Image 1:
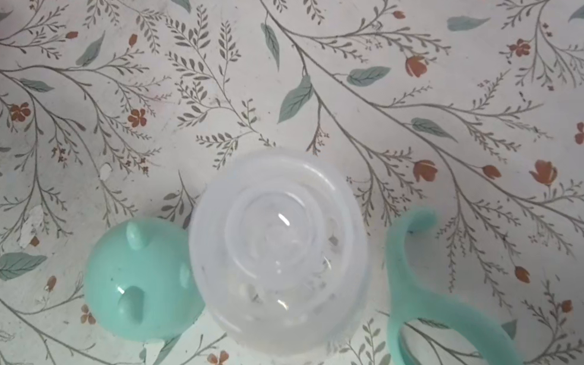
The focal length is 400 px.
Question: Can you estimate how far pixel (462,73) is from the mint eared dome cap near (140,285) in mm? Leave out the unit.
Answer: 248

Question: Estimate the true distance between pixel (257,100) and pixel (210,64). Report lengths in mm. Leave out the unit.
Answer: 47

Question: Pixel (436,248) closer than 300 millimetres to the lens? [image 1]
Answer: yes

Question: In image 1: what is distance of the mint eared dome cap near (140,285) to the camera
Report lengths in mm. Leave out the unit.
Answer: 199

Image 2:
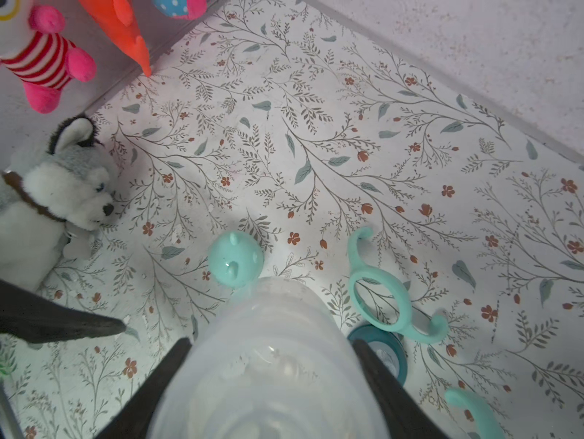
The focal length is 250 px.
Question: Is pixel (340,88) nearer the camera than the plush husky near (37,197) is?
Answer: no

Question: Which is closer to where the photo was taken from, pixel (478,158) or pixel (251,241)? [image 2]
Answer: pixel (251,241)

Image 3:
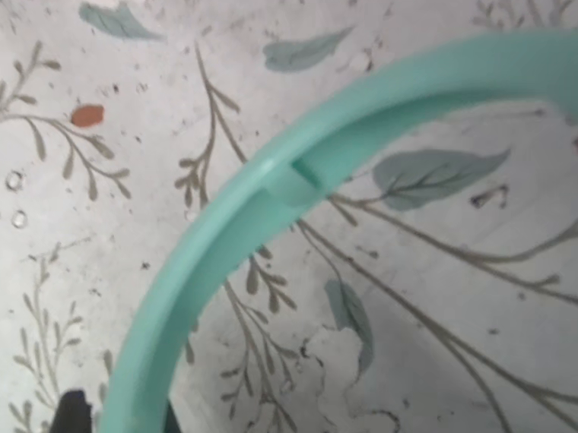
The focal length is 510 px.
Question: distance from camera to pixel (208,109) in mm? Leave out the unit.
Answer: 152

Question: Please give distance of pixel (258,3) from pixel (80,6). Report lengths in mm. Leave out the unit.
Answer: 59

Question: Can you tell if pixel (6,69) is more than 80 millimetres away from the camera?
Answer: yes

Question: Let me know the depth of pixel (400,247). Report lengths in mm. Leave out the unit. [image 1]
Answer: 219

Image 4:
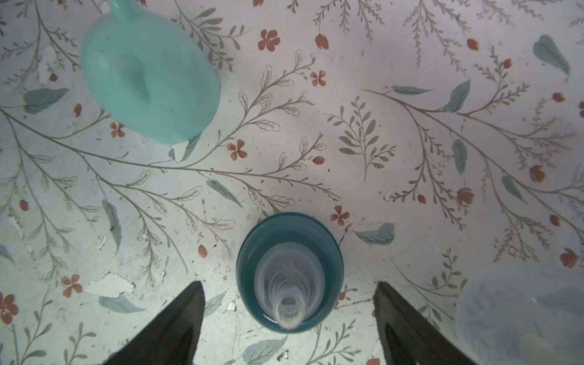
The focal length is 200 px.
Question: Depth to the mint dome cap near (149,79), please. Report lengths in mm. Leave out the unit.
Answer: 102

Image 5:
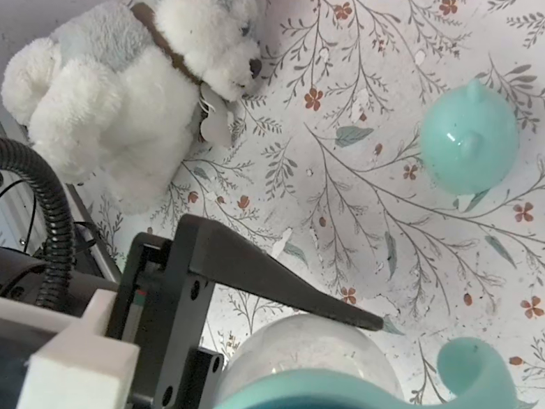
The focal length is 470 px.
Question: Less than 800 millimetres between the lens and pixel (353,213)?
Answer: yes

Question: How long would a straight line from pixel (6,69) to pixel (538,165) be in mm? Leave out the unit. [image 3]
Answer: 154

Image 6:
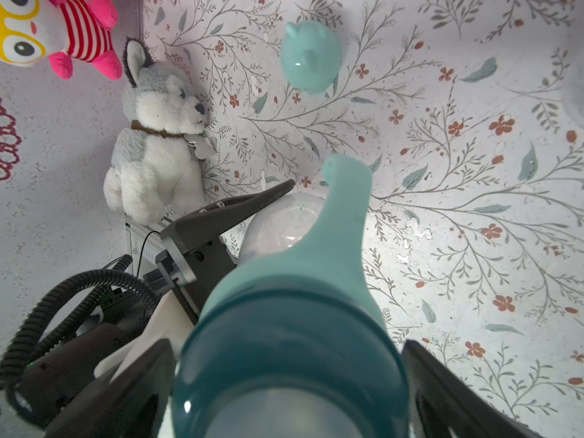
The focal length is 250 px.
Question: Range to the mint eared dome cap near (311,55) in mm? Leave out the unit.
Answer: 259

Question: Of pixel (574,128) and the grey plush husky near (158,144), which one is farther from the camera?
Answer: grey plush husky near (158,144)

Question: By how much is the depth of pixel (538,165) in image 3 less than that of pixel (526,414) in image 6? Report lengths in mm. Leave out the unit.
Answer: 127

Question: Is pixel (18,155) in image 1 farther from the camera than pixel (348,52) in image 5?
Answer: no

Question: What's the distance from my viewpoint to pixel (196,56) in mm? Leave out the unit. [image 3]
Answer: 154

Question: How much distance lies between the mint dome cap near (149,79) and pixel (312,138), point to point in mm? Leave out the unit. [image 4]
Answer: 99

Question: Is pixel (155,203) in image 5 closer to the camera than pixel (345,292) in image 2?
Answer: no

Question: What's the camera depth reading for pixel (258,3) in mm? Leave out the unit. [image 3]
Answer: 157

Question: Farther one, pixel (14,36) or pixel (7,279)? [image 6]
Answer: pixel (7,279)

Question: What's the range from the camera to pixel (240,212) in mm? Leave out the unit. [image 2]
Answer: 341

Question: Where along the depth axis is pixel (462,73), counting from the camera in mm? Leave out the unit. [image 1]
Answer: 289

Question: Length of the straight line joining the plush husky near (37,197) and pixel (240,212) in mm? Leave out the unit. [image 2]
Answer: 240

